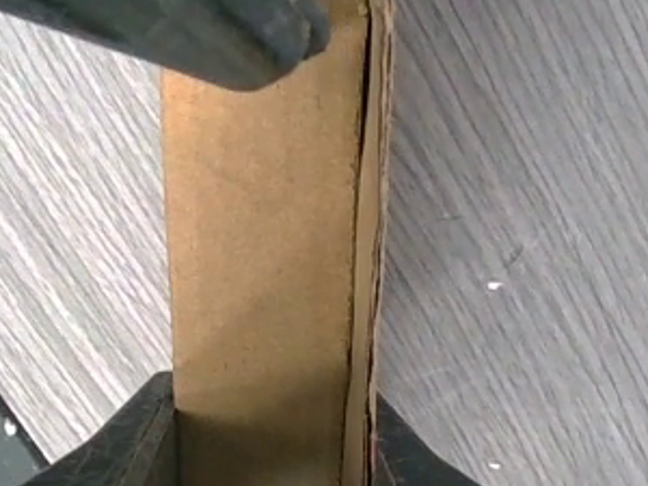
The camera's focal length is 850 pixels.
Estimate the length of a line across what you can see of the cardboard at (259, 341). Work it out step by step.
Physical span: about 2.8 cm
Edges: (173, 335), (373, 349)
Span in pixels = sqrt((373 - 173)^2 + (349 - 335)^2) = 200 px
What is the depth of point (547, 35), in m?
0.180
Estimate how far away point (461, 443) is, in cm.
21.6
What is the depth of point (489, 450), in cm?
21.6
